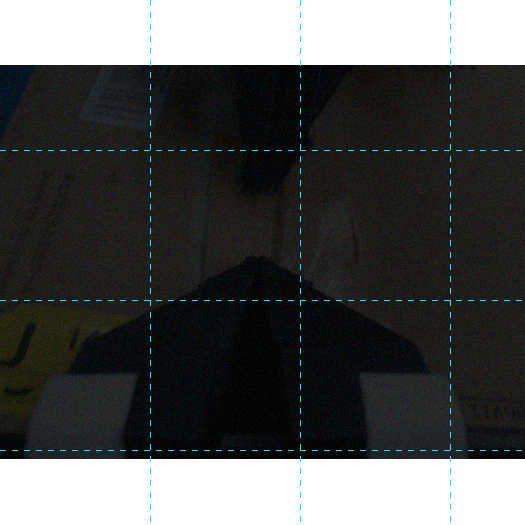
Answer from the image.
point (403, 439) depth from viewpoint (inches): 2.4
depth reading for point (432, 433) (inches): 2.4
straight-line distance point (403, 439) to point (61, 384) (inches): 1.7
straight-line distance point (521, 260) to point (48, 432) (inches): 5.6
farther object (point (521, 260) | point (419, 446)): point (521, 260)
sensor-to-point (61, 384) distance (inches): 2.6
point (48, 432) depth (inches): 2.4
